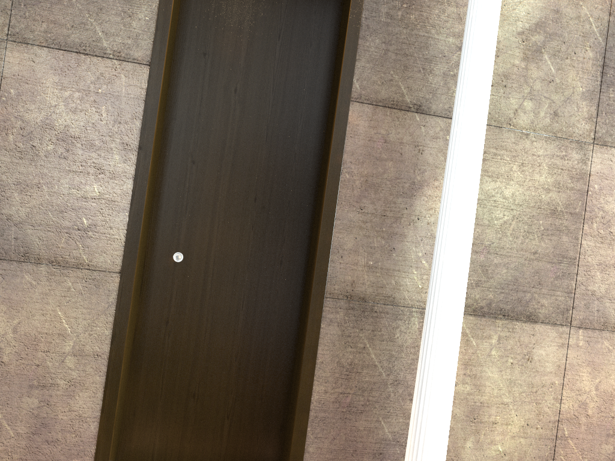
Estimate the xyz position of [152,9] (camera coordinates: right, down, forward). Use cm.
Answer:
(-74, -106, 255)

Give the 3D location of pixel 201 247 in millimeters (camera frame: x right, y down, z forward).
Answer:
(-562, 91, 2822)

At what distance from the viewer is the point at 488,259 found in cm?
282

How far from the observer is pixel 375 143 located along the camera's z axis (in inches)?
107

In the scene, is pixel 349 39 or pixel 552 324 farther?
pixel 552 324

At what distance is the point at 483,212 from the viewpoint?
2811 millimetres

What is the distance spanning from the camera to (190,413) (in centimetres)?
282

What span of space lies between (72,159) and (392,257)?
1.62 metres

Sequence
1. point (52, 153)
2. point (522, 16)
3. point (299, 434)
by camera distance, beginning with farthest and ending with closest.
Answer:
1. point (522, 16)
2. point (299, 434)
3. point (52, 153)

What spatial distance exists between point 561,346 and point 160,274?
7.17 ft

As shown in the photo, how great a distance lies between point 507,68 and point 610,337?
1.57 meters

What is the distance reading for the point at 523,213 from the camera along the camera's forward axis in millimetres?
2844

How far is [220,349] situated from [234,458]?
1.96ft

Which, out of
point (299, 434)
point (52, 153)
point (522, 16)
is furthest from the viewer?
point (522, 16)

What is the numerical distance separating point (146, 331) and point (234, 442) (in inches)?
29.9

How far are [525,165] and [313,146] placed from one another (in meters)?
1.14

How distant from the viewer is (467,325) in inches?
110

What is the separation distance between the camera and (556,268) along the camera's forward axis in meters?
2.88

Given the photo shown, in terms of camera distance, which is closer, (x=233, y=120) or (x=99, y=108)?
(x=99, y=108)

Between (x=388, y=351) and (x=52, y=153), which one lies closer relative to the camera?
(x=52, y=153)

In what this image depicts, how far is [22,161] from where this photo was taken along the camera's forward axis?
2.46 meters

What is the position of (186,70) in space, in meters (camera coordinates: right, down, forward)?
(-0.64, -0.84, 2.80)

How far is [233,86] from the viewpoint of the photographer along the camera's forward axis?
9.32ft
